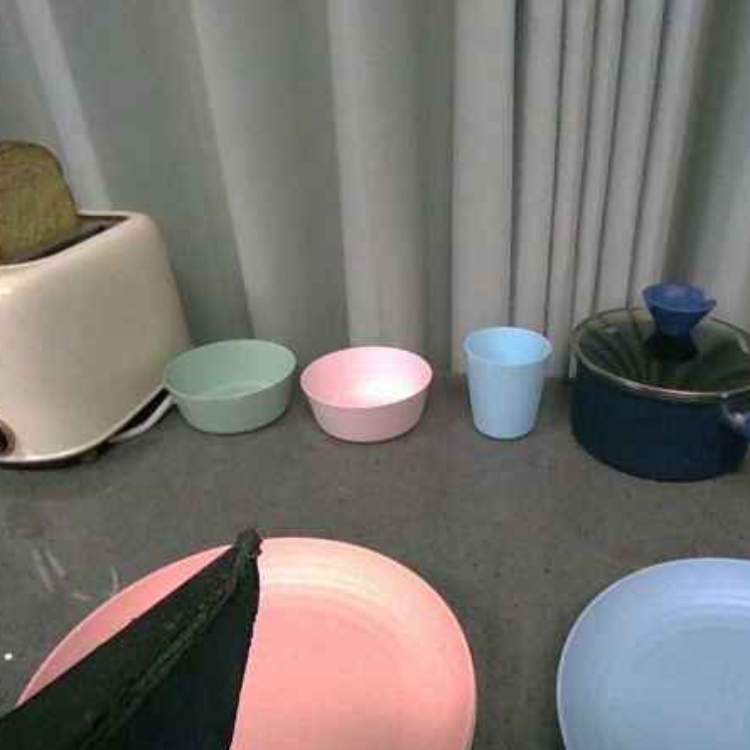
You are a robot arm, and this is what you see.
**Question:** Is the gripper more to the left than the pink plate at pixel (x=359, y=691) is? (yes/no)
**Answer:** No

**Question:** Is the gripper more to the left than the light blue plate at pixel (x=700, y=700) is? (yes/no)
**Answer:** Yes

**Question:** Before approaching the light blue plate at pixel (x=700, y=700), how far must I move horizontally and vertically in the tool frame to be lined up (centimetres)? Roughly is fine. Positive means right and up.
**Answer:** (12, -25)

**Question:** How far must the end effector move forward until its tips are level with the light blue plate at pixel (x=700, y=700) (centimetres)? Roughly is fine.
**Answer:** 17

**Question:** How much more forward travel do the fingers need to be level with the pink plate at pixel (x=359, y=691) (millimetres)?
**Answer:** 163

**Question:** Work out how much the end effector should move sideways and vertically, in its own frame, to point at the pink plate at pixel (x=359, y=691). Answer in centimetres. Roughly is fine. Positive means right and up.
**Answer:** (-7, -24)

